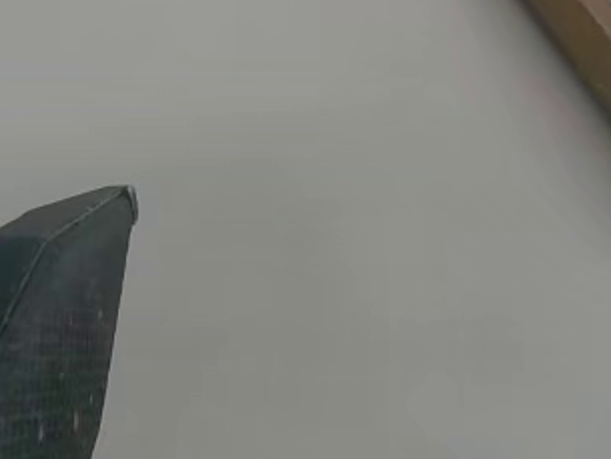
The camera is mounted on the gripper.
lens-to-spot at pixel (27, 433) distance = 3 inches
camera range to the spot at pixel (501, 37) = 9 inches
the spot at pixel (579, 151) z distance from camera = 8 inches
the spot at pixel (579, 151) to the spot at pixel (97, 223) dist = 6 inches
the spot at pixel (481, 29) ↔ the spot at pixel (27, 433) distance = 8 inches
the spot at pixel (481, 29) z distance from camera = 9 inches
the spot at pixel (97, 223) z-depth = 3 inches
